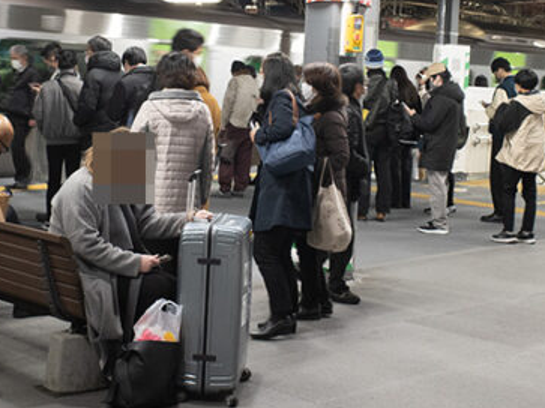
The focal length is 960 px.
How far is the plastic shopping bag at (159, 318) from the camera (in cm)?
450.4
